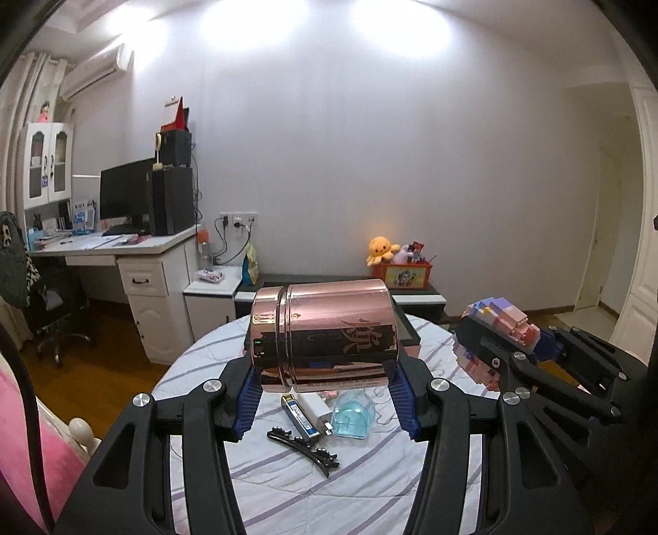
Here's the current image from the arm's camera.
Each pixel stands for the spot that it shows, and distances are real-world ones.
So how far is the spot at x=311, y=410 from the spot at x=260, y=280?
roughly 4.1 feet
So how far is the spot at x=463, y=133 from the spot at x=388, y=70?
roughly 2.1 feet
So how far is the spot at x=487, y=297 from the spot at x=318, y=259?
roughly 4.5 feet
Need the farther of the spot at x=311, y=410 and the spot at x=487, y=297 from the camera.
the spot at x=487, y=297
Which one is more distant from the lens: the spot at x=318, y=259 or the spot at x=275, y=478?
the spot at x=318, y=259
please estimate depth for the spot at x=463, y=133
roughly 4.2 feet
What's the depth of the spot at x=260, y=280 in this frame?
roughly 4.7 feet
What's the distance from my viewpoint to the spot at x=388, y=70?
roughly 3.8 feet
